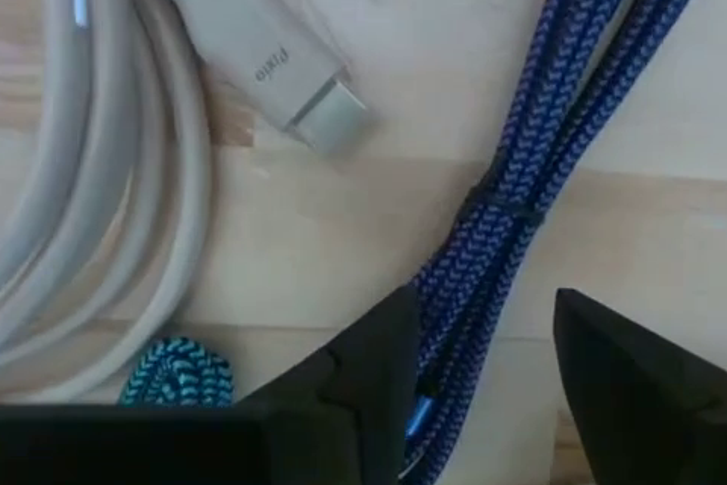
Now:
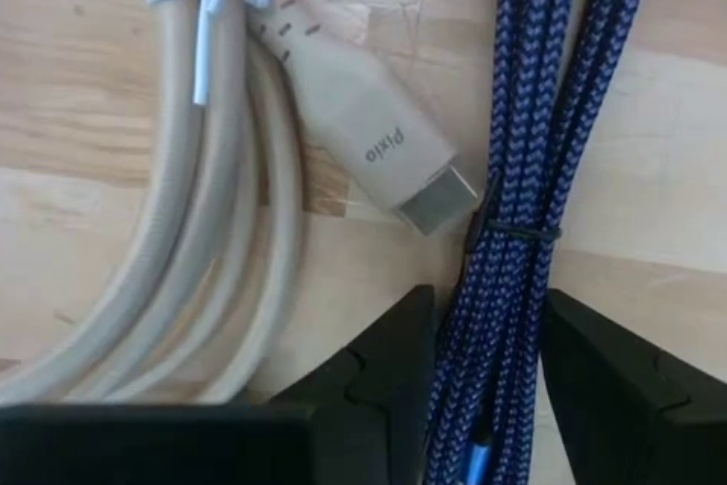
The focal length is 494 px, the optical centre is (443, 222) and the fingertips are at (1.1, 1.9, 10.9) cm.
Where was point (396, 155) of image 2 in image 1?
[283, 72]
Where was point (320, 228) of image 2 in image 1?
[230, 159]
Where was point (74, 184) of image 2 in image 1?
out of view
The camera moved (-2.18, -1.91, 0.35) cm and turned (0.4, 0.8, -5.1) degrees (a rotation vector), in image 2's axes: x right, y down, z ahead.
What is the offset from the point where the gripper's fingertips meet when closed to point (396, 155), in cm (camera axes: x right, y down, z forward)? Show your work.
In image 1: (283, 72)
Lens distortion: small
Without the rotation = (283, 72) rotated by (-0.4, -0.8, 5.1) degrees = (290, 61)
Disparity in x = 290 - 396 = -106 px
Pixels from centre = 290 - 443 = -153 px
Depth = (focal length * move right - pixels from centre * move ahead) / disparity = (494 * (-2.18) - (-153) * 0.35) / (-106) = (-1076.92 - (-53.55)) / (-106) = -1023.37 / (-106) = 9.7 cm
Right of the camera = (x - centre x) * depth / focal length = (396 - 443) * 9.7 / 494 = -0.9 cm
Down from the camera = (y - centre y) * depth / focal length = (155 - 222) * 9.7 / 494 = -1.3 cm
From the fingertips = (right, down, depth) - fingertips = (-0.9, -1.3, 9.7) - (1.1, 1.9, 10.9) = (-2.0, -3.2, -1.2) cm
If I closed now, would that point be between the fingertips? no
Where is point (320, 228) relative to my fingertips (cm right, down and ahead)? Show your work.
In image 1: (230, 159)
Lens distortion: small
Without the rotation = (230, 159) rotated by (-0.4, -0.8, 5.1) degrees = (228, 143)
Disparity in x = 228 - 320 = -92 px
Pixels from centre = 228 - 443 = -215 px
Depth = (focal length * move right - pixels from centre * move ahead) / disparity = (494 * (-2.18) - (-215) * 0.35) / (-92) = (-1076.92 - (-75.25)) / (-92) = -1001.67 / (-92) = 10.9 cm
Right of the camera = (x - centre x) * depth / focal length = (320 - 443) * 10.9 / 494 = -2.7 cm
Down from the camera = (y - centre y) * depth / focal length = (228 - 222) * 10.9 / 494 = 0.1 cm
From the fingertips = (right, down, depth) - fingertips = (-2.7, 0.1, 10.9) - (1.1, 1.9, 10.9) = (-3.8, -1.8, 0.0) cm
If I closed now, would that point be between the fingertips? maybe
